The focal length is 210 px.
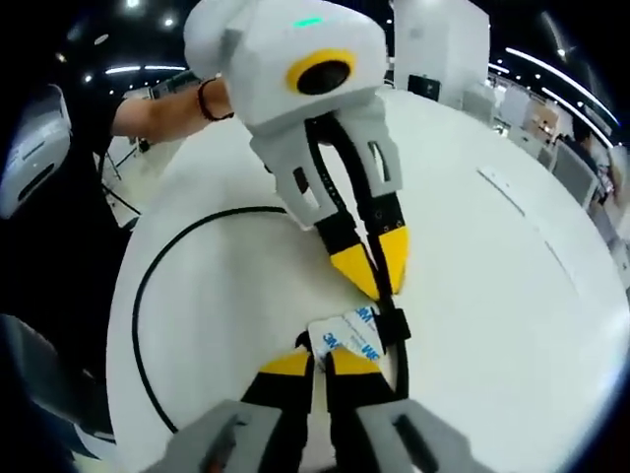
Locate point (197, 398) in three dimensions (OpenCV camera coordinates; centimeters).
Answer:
(-8.5, 10.4, 10.0)

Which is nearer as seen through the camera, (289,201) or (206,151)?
(289,201)

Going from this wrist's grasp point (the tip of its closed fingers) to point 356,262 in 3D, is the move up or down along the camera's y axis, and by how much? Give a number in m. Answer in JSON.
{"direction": "up", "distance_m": 0.048}

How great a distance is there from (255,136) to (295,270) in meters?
0.104

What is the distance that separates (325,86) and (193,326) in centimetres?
17.8

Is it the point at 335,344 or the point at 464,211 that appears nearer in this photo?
the point at 335,344

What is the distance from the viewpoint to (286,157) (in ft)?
0.350

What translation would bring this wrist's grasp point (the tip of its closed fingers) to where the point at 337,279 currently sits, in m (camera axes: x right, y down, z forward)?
(0.003, -0.034, 0.029)

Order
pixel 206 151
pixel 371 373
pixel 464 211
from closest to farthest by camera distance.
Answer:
1. pixel 371 373
2. pixel 464 211
3. pixel 206 151

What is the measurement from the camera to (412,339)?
0.399ft

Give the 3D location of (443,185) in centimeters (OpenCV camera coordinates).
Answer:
(16.6, -8.6, 22.9)

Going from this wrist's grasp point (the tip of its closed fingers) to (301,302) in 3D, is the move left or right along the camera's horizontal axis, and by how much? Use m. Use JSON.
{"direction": "left", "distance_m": 0.023}

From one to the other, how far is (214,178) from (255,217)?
0.139 metres

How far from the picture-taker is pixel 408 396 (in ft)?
0.314

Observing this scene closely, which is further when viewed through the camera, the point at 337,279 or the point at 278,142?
the point at 337,279

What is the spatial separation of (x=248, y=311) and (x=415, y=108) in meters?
0.761

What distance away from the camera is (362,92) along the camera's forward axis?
0.269 feet

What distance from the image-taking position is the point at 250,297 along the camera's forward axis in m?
0.152

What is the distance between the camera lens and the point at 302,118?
0.095 m

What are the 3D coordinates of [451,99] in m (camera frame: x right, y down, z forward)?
(1.550, -1.766, 1.535)

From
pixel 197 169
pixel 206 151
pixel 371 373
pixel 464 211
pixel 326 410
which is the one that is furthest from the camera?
pixel 206 151

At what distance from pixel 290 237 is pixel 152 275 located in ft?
0.524

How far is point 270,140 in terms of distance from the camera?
10.2cm

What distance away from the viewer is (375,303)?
14.2 cm

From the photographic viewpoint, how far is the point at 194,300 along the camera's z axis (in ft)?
0.498

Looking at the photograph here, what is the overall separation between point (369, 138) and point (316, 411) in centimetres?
16.5

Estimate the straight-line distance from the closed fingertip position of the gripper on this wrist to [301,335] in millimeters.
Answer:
22
